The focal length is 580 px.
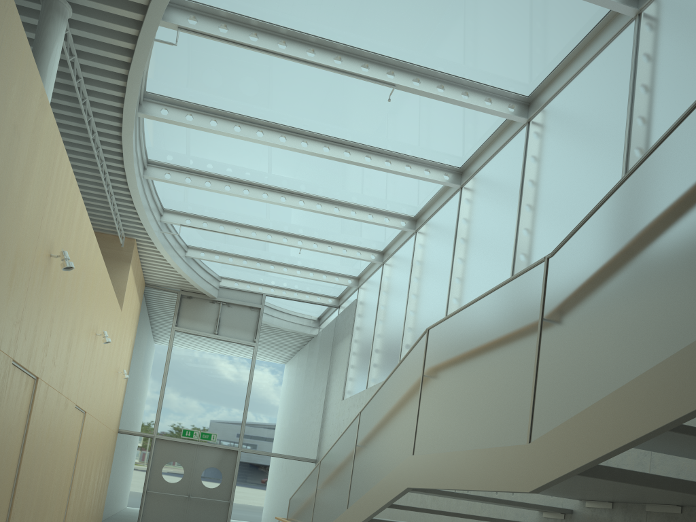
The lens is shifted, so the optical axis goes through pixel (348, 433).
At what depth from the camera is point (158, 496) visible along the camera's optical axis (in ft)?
44.1

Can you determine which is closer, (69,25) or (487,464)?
(487,464)

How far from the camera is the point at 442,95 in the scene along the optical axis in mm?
6467

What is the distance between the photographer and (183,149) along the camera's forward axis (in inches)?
332

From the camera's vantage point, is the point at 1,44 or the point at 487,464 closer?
the point at 487,464

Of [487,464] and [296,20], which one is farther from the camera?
[296,20]

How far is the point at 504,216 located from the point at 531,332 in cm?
453

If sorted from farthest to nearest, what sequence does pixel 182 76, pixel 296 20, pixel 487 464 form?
pixel 182 76
pixel 296 20
pixel 487 464

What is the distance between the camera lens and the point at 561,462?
2.62m

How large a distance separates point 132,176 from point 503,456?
747 cm

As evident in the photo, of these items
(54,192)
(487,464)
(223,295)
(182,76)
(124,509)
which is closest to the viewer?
(487,464)

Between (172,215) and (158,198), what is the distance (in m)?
0.56

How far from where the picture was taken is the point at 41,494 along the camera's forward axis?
22.0 ft

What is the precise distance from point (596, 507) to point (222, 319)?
11333 mm

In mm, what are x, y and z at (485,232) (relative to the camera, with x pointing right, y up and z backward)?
(1769, 2584, -7421)

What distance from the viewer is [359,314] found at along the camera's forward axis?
12850 mm

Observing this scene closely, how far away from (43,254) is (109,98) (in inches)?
101

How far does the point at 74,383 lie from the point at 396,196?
5.67m

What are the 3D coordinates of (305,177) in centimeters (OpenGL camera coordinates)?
(-66, 397, -896)

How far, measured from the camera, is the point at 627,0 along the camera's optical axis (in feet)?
16.8

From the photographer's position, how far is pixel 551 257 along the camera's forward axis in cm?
301

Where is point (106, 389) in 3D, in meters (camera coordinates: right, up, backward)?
(-4.34, 0.79, -10.36)

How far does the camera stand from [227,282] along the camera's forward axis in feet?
46.6
